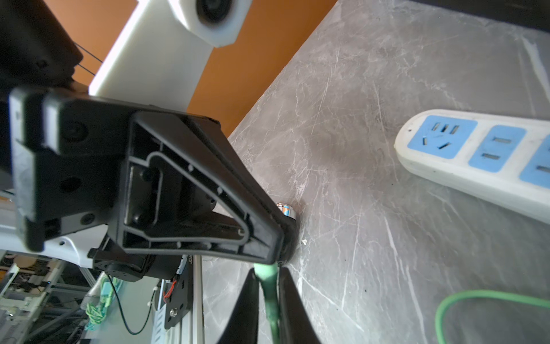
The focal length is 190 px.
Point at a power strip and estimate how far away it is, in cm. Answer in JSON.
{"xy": [484, 154], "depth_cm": 13.3}
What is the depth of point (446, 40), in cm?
22.3
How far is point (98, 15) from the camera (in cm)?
38.8
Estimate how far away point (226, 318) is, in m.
0.259
